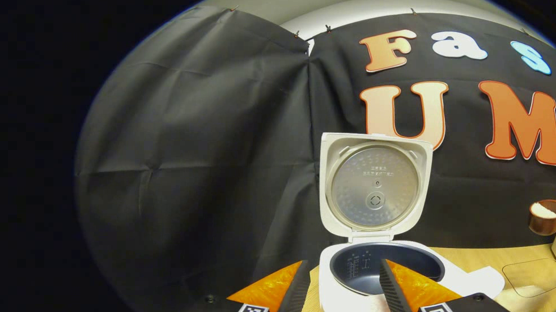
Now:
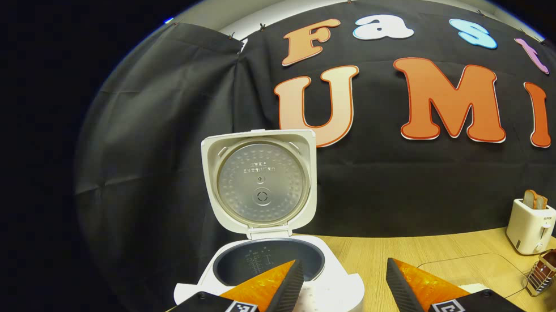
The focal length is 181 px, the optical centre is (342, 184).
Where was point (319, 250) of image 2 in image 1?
[435, 257]
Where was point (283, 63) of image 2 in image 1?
[367, 69]
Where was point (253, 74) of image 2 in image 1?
[330, 76]
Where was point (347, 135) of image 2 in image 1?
[438, 148]
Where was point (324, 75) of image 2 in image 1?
[414, 88]
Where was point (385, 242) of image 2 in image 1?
[452, 252]
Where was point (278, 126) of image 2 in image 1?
[363, 131]
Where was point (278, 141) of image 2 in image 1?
[400, 148]
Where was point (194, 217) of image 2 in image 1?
[263, 214]
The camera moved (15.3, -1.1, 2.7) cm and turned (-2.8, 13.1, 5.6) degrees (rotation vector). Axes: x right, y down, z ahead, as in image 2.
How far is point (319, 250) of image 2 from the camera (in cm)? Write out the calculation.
In image 1: (435, 257)
Lens distortion: too large to triangulate
Depth by eye ≈ 30.9 cm
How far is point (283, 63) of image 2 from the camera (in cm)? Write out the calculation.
In image 1: (367, 69)
Lens distortion: too large to triangulate
Depth by eye ≈ 56.6 cm
